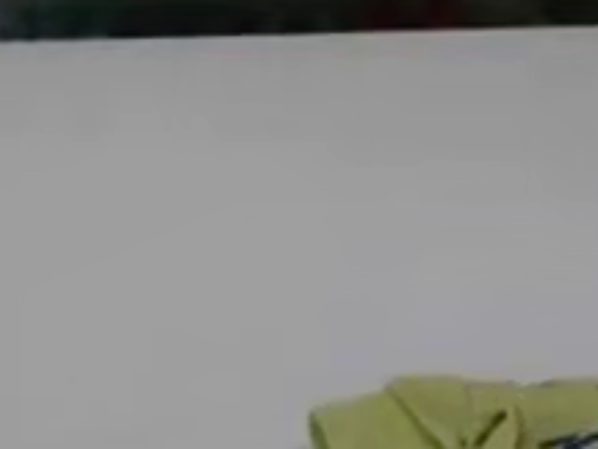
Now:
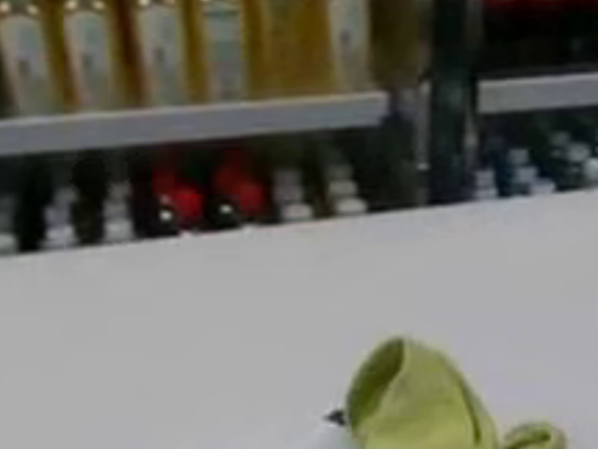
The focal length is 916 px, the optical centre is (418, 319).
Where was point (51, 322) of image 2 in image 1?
[256, 92]
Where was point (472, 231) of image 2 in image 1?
out of view
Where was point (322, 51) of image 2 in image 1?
out of view
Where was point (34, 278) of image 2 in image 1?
[243, 56]
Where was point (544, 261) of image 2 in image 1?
out of view
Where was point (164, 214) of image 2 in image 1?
hidden
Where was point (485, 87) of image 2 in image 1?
out of view
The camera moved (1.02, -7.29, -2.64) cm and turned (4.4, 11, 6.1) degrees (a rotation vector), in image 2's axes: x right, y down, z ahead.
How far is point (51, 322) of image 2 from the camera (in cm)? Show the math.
Match in image 1: (256, 92)
Lens distortion: small
Corrected for the turn = (256, 92) rotated by (-4.4, -11, -6.1) degrees = (49, 184)
Disparity in y = 184 - 322 = -138 px
Pixels from centre = 184 - 319 = -135 px
Depth = (focal length × move down - pixels from centre × move ahead) / disparity = (916 × (-7.29) - (-135) × (-2.64)) / (-138) = (-6677.64 - 356.4) / (-138) = -7034.04 / (-138) = 51.0 cm
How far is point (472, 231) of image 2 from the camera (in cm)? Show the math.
Match in image 1: out of view, so can't triangulate
Depth by eye ≈ 61.4 cm
